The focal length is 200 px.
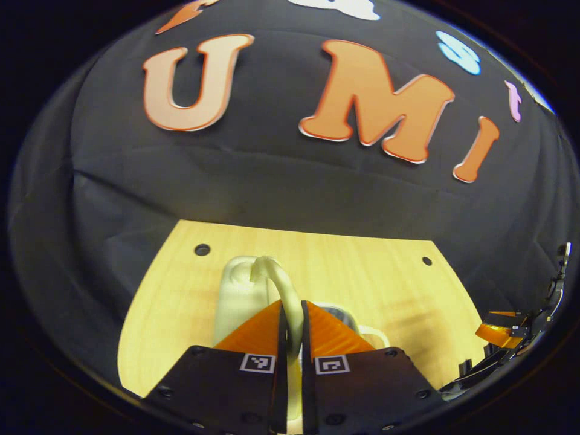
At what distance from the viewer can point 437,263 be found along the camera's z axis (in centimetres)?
42.6

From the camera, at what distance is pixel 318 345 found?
0.073 meters

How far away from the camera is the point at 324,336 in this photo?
8.0 centimetres

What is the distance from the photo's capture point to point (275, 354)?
6.4cm

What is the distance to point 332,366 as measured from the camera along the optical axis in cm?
5.6

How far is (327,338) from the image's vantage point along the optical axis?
7.9 centimetres

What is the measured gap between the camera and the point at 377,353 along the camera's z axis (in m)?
0.057

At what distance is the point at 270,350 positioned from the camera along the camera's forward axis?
0.067 m
